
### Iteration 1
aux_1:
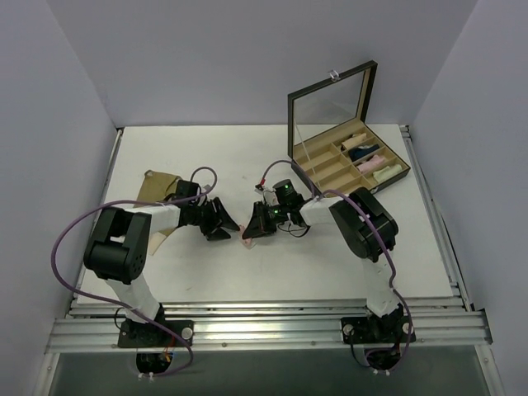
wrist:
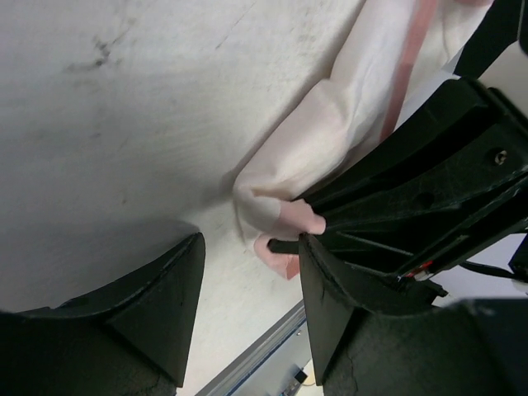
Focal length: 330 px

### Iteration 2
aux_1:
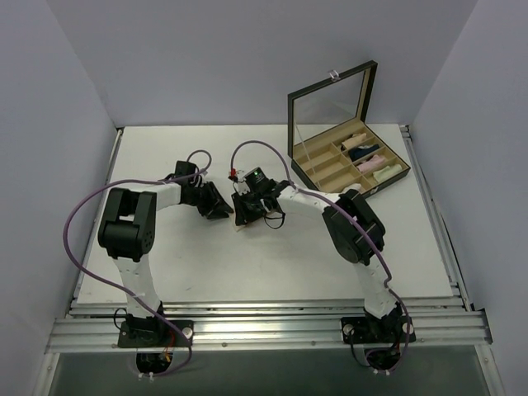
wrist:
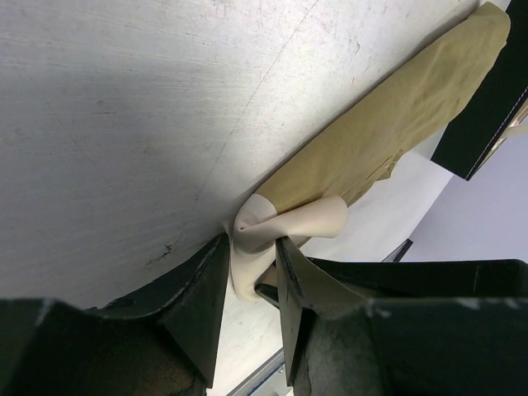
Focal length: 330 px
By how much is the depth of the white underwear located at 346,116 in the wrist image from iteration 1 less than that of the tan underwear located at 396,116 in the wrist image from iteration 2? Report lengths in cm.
3.0 centimetres

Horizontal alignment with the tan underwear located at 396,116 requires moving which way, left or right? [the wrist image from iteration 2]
right

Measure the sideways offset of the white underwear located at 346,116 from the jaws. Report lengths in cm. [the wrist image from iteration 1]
right: 4.3 centimetres

